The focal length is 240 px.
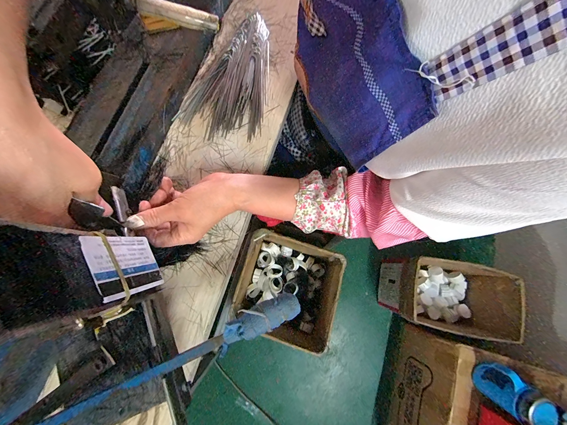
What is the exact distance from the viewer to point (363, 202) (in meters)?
0.307

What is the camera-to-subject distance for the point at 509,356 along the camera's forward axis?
67.8 centimetres

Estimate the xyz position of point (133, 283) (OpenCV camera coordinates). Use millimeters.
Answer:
(-132, 63, 212)

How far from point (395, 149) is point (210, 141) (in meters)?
0.268

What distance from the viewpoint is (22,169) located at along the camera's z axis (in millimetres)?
156

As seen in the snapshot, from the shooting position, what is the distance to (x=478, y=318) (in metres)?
0.884

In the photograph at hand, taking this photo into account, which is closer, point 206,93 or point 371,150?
point 371,150

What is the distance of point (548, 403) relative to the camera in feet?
1.767

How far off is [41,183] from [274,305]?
0.209 meters

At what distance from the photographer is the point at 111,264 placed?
0.643ft

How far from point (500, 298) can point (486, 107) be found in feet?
3.555

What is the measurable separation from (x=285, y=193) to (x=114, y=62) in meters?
0.317

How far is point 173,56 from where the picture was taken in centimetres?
35.5

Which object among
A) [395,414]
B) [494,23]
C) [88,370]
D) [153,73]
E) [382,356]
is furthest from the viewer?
[382,356]

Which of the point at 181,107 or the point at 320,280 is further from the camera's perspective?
the point at 320,280

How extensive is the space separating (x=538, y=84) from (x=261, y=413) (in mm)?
1092

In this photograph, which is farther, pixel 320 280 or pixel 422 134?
pixel 320 280

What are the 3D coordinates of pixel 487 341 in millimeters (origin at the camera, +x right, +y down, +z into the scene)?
(630, 398, 741)

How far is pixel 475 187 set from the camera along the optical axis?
7.48 inches

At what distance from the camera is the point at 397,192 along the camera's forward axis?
268 mm

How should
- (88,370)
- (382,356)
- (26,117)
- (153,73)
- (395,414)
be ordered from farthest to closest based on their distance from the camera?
(382,356)
(395,414)
(153,73)
(88,370)
(26,117)

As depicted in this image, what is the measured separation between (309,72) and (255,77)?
0.126 meters

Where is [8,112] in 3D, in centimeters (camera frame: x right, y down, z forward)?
(-16.7, -6.1, 14.6)
